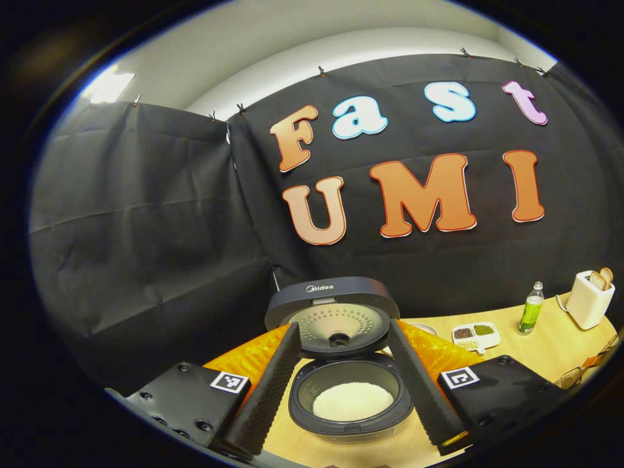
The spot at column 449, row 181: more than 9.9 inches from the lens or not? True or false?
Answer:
True
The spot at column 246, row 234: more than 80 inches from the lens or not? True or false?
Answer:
False
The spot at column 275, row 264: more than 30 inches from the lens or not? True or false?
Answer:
True
